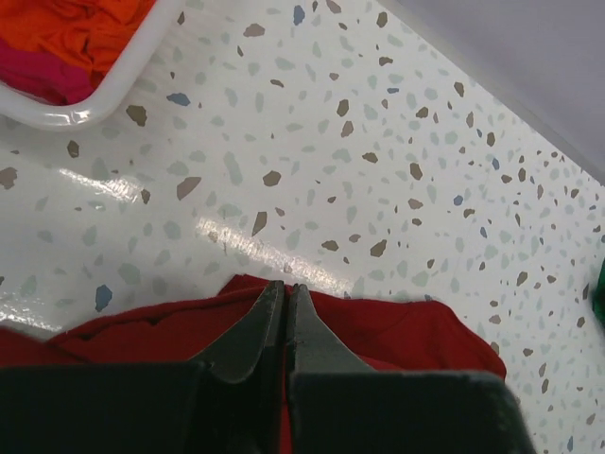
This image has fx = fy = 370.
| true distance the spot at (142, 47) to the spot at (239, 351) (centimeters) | 21.7 |
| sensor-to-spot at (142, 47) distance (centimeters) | 22.3 |
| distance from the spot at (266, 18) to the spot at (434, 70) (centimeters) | 21.0 |
